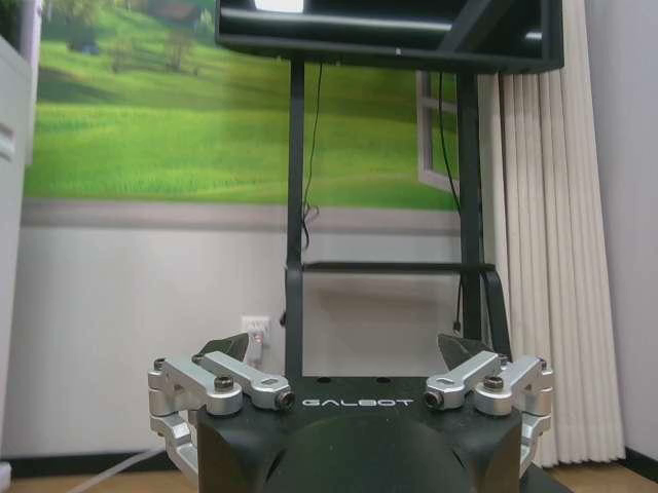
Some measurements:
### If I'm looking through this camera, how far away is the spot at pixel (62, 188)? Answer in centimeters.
115.5 centimeters

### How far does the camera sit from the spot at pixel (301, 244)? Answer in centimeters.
111.4 centimeters

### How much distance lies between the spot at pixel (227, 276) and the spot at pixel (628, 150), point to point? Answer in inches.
49.4 inches

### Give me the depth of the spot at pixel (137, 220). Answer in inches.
46.4 inches

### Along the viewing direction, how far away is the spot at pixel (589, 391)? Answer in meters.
1.163 meters

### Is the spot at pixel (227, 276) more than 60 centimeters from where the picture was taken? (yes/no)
yes

